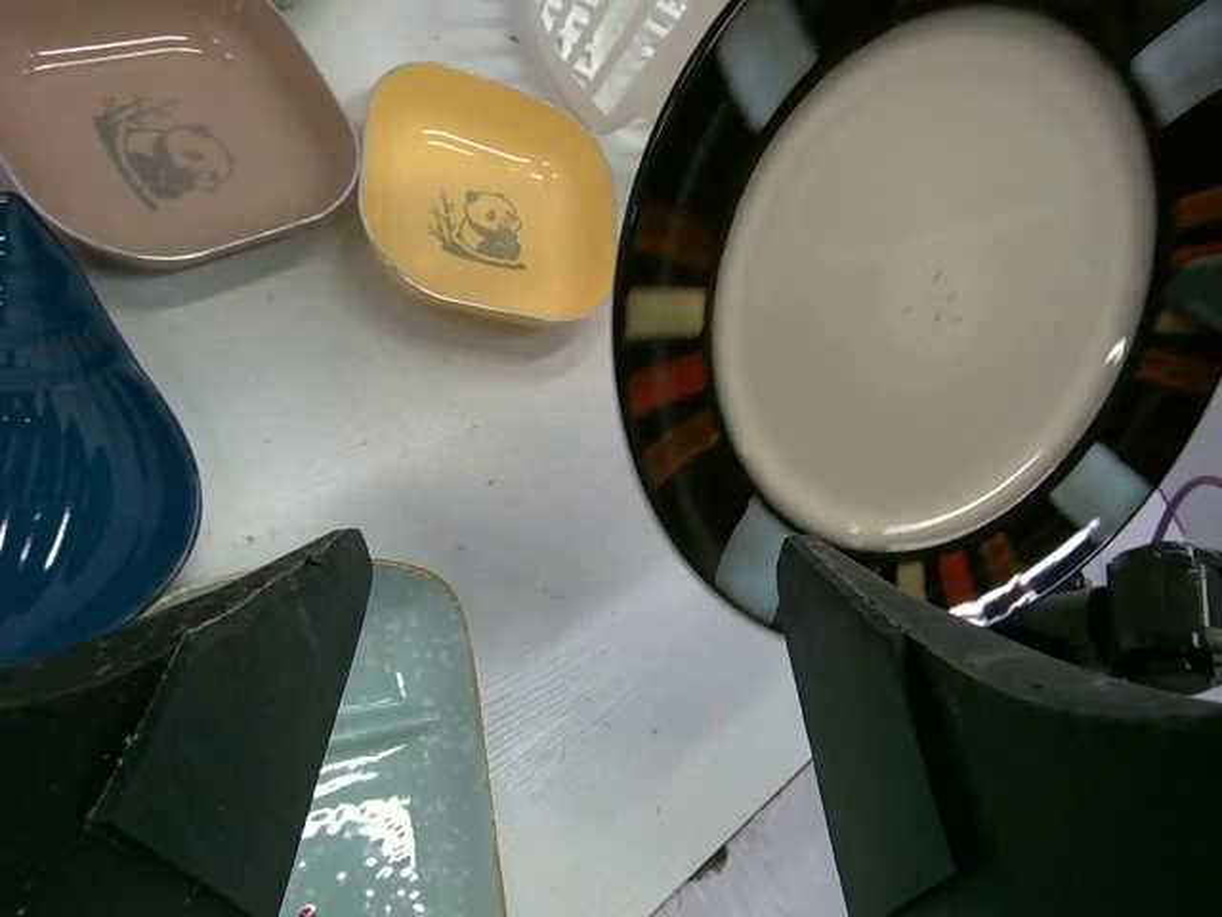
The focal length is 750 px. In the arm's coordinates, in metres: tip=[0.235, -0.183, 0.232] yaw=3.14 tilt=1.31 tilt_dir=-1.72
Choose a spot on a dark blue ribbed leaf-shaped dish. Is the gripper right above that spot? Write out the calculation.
Dark blue ribbed leaf-shaped dish: at (100, 476)
Where the gripper would land: (340, 666)
Error right in the picture ≈ -0.102 m
Error up in the picture ≈ 0.061 m
Picture right, in the arm's axes = (cos(yaw), sin(yaw)) = (cos(3.14), sin(3.14)) = (-1.000, 0.002)
Picture up, in the arm's axes = (-sin(yaw), cos(yaw)) = (-0.002, -1.000)
Move = error right × picture right + error up × picture up = -0.102 × (-1.000, 0.002) + 0.061 × (-0.002, -1.000) = (0.102, -0.061) m
Goal = tip + move = (0.235, -0.183) + (0.102, -0.061) = (0.337, -0.244) m
Length of the move = √(0.102² + (-0.061)²) = 0.119 m
Lined up (within 0.02 m)? 0.119 ≥ 0.02, so no
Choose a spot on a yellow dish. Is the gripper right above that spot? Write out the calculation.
Yellow dish: at (485, 186)
Where the gripper would land: (340, 666)
Error right in the picture ≈ 0.043 m
Error up in the picture ≈ 0.270 m
Picture right, in the arm's axes = (cos(yaw), sin(yaw)) = (cos(3.14), sin(3.14)) = (-1.000, 0.002)
Picture up, in the arm's axes = (-sin(yaw), cos(yaw)) = (-0.002, -1.000)
Move = error right × picture right + error up × picture up = 0.043 × (-1.000, 0.002) + 0.270 × (-0.002, -1.000) = (-0.044, -0.270) m
Goal = tip + move = (0.235, -0.183) + (-0.044, -0.270) = (0.191, -0.453) m
Length of the move = √((-0.044)² + (-0.270)²) = 0.274 m
Lined up (within 0.02 m)? 0.274 ≥ 0.02, so no
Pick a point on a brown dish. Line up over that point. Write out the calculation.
Brown dish: at (176, 132)
Where the gripper would land: (340, 666)
Error right in the picture ≈ -0.110 m
Error up in the picture ≈ 0.237 m
Picture right, in the arm's axes = (cos(yaw), sin(yaw)) = (cos(3.14), sin(3.14)) = (-1.000, 0.002)
Picture up, in the arm's axes = (-sin(yaw), cos(yaw)) = (-0.002, -1.000)
Move = error right × picture right + error up × picture up = -0.110 × (-1.000, 0.002) + 0.237 × (-0.002, -1.000) = (0.110, -0.237) m
Goal = tip + move = (0.235, -0.183) + (0.110, -0.237) = (0.345, -0.420) m
Length of the move = √(0.110² + (-0.237)²) = 0.261 m
Lined up before the move (within 0.02 m)? 0.261 ≥ 0.02, so no
